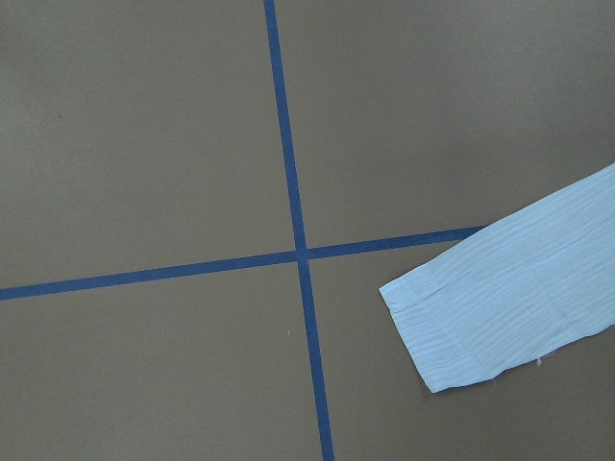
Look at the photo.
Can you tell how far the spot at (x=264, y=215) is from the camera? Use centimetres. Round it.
40 cm.
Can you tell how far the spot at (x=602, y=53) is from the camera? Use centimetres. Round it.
42 cm.
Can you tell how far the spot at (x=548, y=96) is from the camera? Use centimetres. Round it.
42 cm.
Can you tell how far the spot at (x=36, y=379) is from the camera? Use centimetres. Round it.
39 cm.
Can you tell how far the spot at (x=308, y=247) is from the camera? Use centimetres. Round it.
40 cm.
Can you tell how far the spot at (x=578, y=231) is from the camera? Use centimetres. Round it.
40 cm.
